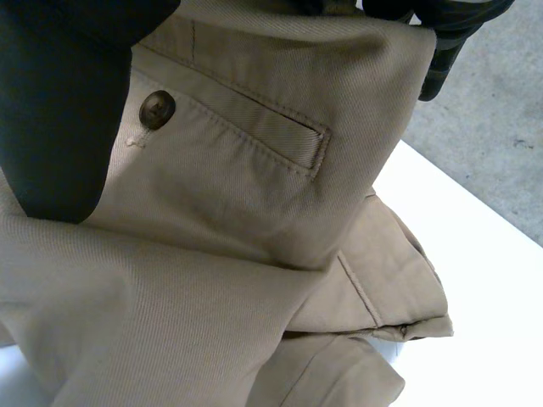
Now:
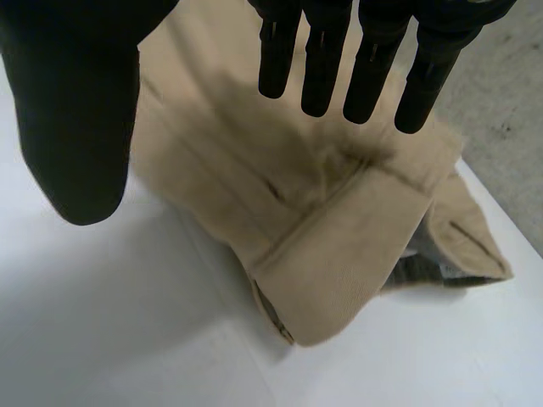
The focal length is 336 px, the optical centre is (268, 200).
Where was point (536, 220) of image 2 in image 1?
[449, 156]
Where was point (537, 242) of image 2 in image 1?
[455, 174]
